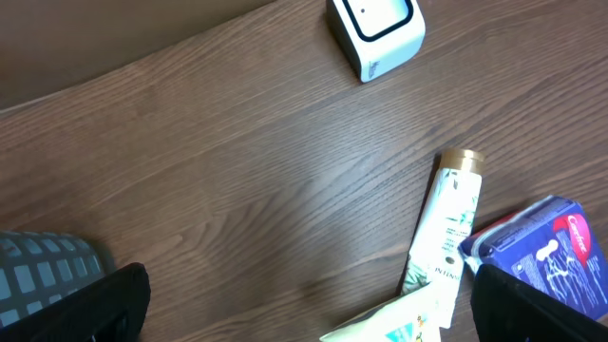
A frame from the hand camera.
To bring the fingertips to the yellow snack bag located at (404, 324), the gripper must move 10.4 cm to the right, 21.3 cm down and 14.7 cm forward.
The lateral shift required before the jaws line up with the white barcode scanner located at (377, 31) is 8.4 cm to the right.
To be in line with the gold cap located at (463, 161), the fingertips should slide 18.5 cm to the right.
The gold cap located at (463, 161) lies ahead of the gripper tips, along the gripper axis, by 25.8 cm.
In this image, the purple pack located at (541, 246) sits on the gripper's right.
In the gripper's camera frame, the direction toward the white barcode scanner located at (377, 31) is up.
